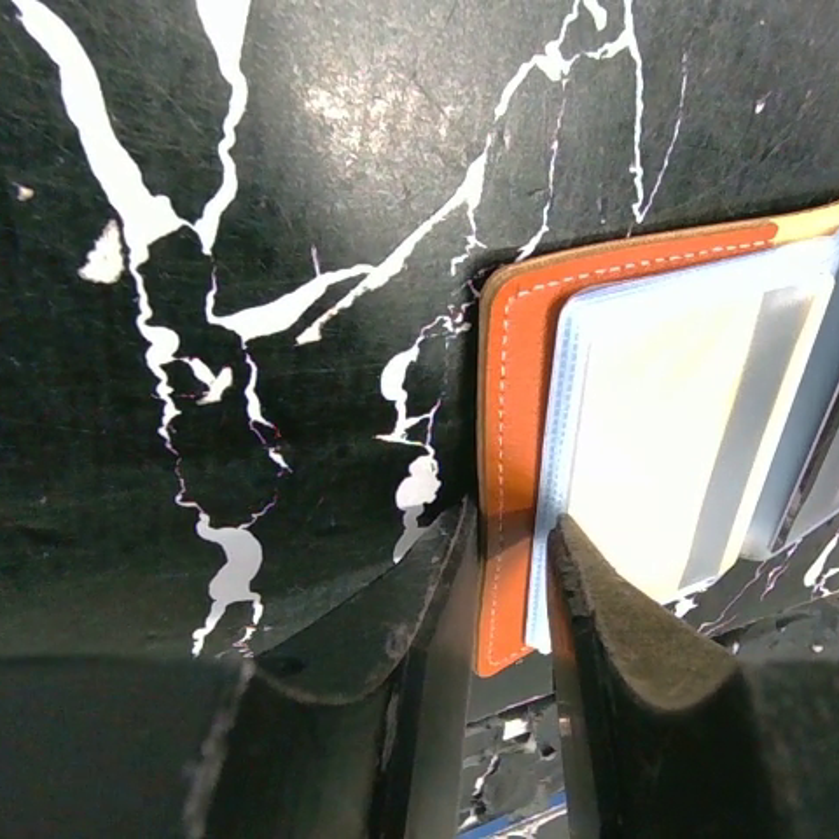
> my fingertips and the card holder at column 530, row 289: how far apart? Answer in centimetres. Round it.
5 centimetres
